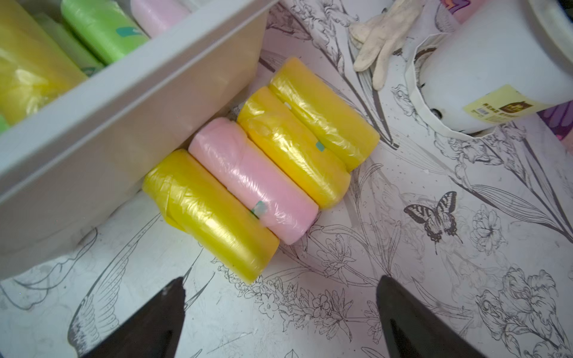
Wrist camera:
1. Camera stays still; the yellow roll @ <198, 205> moves. Right or left to be horizontally centred?
right
2. Which is farther from the gripper's fingertips, the topmost green roll @ <98, 20> or the pink roll @ <221, 147>?
the topmost green roll
3. Going by the picture alone, is the yellow roll @ <198, 205> up or down from the pink roll @ <221, 147>? One word.
down
